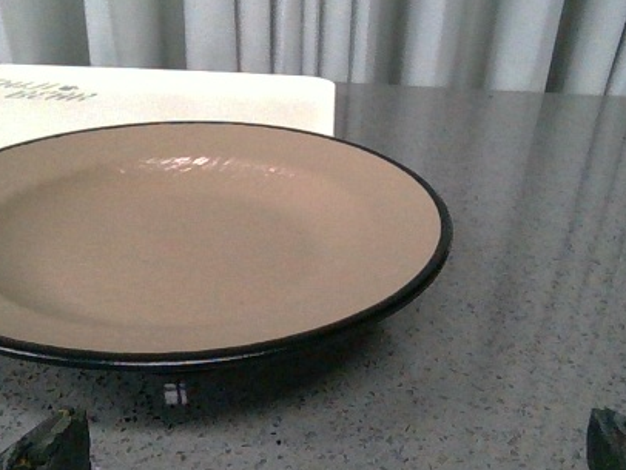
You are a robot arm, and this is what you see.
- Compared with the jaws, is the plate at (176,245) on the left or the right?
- left
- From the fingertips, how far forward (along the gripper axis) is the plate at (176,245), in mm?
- 177 millimeters
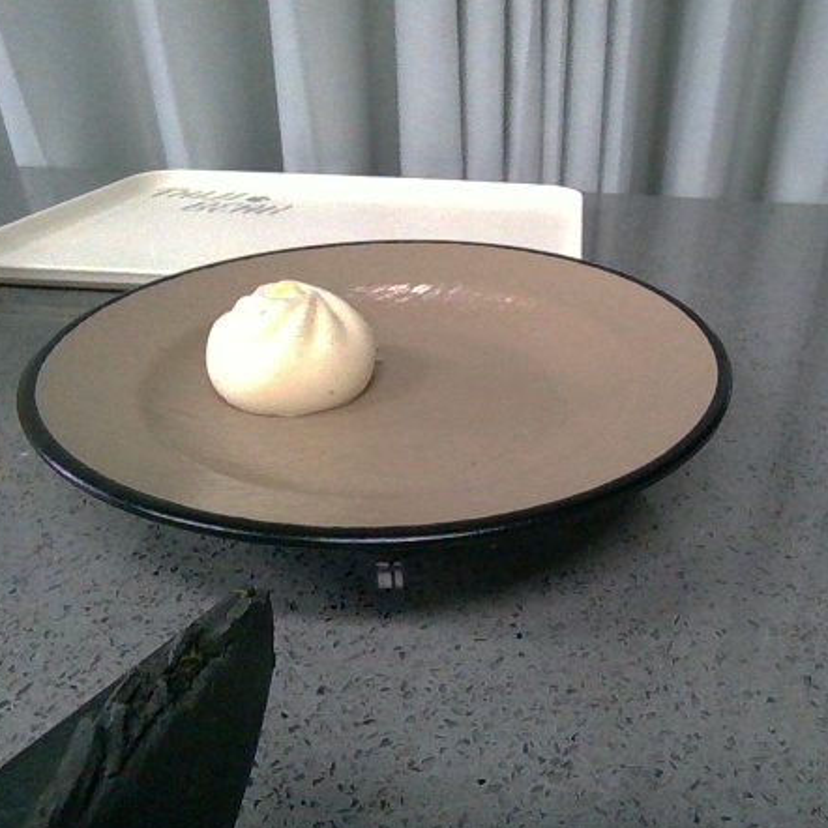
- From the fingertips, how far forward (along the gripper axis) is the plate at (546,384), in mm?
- 178 millimeters
